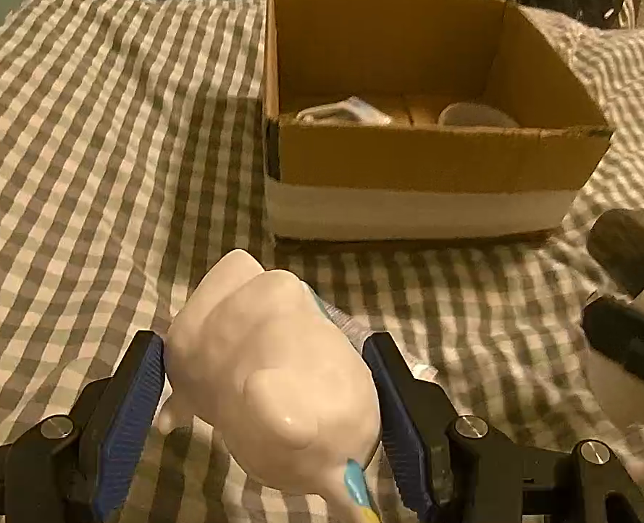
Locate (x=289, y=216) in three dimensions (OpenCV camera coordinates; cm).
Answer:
(-1.9, -2.6, 26.2)

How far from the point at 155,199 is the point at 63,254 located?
3.26 inches

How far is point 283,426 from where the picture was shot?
7.8cm

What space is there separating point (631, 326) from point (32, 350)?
0.747 feet

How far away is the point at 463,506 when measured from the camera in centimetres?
6.5

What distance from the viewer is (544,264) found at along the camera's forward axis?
285 millimetres

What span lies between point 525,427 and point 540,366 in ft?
0.136

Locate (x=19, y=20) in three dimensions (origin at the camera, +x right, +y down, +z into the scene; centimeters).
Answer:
(-24.5, -19.8, 26.4)

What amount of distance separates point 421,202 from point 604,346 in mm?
153

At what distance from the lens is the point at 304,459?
0.080 m

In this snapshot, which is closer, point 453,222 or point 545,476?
point 545,476

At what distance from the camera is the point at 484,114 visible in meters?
0.349

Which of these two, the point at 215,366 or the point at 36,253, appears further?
the point at 36,253

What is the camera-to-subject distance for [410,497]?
7.7 cm

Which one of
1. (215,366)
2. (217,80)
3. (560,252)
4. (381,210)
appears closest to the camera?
(215,366)

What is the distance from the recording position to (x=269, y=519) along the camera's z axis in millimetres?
150

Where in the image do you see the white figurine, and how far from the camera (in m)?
(271,371), 0.084 m

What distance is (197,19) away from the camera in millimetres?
374
